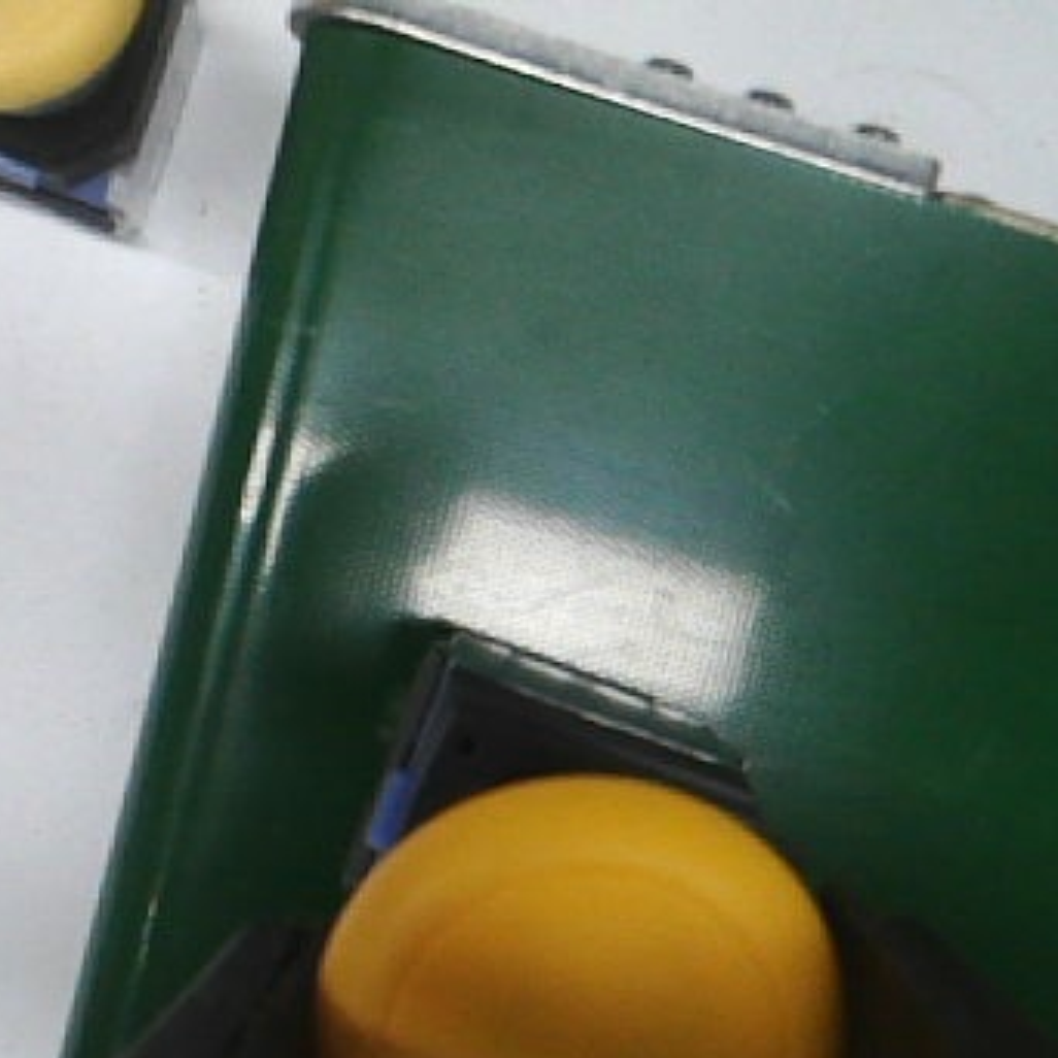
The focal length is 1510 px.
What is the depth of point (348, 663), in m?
0.188
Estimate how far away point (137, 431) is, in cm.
24.7
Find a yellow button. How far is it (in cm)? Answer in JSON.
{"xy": [580, 982], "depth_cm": 11.2}
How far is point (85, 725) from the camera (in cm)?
25.0
